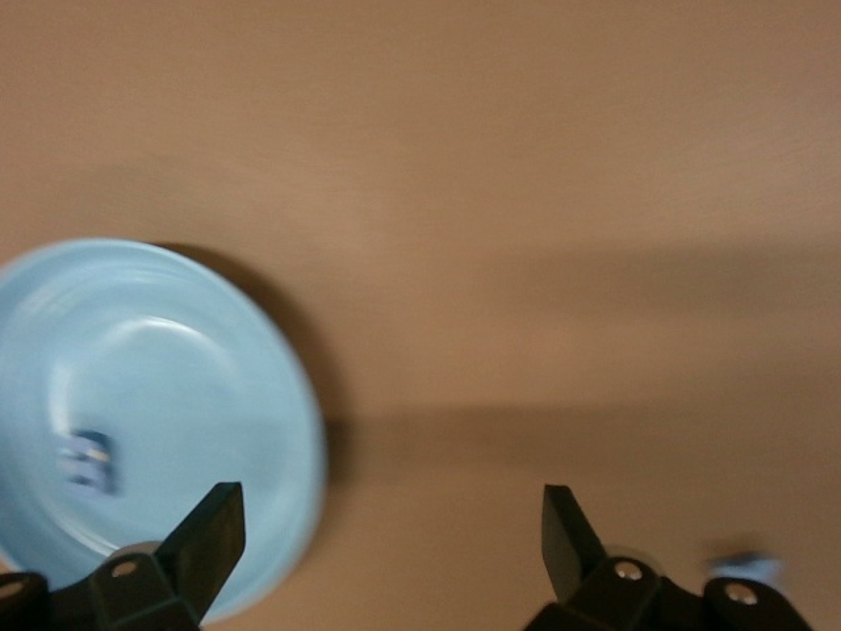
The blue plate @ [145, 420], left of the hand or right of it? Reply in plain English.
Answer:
Left, as far as I can tell.
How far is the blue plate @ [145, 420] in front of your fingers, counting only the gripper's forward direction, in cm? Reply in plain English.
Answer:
10.4 centimeters more.
